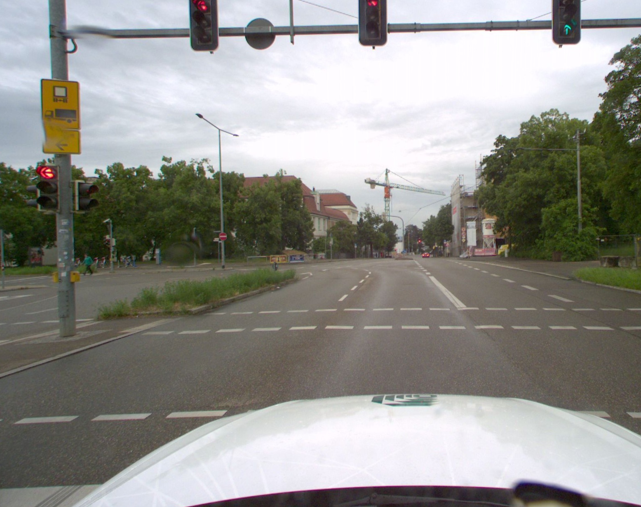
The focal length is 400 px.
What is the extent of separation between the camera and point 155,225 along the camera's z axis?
188 ft

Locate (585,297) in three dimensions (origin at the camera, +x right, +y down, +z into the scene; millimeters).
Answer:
(7827, 1295, 10540)

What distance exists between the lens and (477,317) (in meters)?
8.03

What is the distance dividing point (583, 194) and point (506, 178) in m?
9.51

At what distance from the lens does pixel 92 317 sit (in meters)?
11.8

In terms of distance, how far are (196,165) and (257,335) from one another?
51.4m

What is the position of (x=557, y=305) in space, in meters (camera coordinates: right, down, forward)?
(6.00, 1.32, 9.20)

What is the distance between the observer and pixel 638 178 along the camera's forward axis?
14.2 meters

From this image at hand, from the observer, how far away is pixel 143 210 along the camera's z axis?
221ft

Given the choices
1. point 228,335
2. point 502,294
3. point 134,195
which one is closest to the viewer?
point 228,335

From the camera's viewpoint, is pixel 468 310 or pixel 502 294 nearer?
pixel 468 310

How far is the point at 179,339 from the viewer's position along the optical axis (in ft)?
25.1

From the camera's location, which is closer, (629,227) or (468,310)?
(468,310)

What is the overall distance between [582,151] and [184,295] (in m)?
36.9

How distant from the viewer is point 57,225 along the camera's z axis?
56827 mm

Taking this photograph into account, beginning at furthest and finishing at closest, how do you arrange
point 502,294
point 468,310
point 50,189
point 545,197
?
1. point 50,189
2. point 545,197
3. point 502,294
4. point 468,310

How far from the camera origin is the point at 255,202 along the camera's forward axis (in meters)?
52.6

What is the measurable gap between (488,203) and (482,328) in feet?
135

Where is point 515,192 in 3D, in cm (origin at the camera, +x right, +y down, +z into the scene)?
(1850, -565, 3495)

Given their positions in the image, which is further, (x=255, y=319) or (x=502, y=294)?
(x=502, y=294)

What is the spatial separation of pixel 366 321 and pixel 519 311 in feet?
11.7

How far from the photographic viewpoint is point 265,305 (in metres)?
11.5

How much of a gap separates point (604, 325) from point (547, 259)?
2960 centimetres
